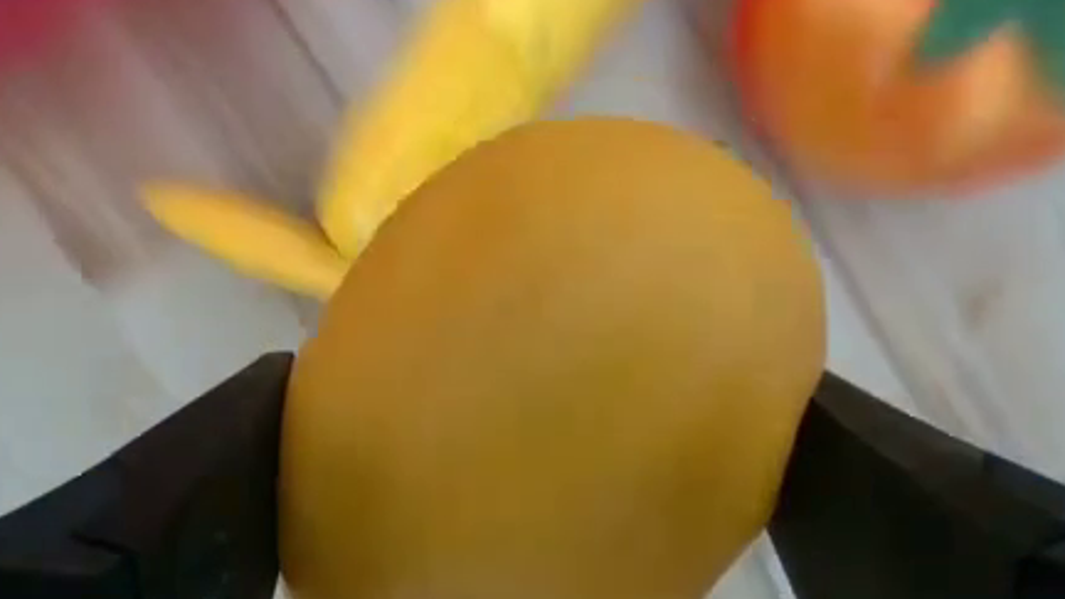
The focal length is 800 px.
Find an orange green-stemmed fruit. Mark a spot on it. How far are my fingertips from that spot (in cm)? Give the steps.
Where the fingertips would meet: at (524, 391), depth ≈ 10.9 cm
Orange green-stemmed fruit: at (560, 368), depth ≈ 7.8 cm
Ahead = object depth - fingertip depth = 7.8 - 10.9 = -3.1 cm
Right of the fingertips ≈ 0.1 cm
Down from the fingertips ≈ -0.7 cm
Straight-line distance = sqrt(ahead^2 + right^2 + down^2) = sqrt((-3.1)^2 + 0.1^2 + (-0.7)^2) = 3.2 cm
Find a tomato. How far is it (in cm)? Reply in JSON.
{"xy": [942, 55], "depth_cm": 13.5}
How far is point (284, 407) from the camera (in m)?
0.092
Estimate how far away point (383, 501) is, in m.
0.082
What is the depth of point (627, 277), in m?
0.078
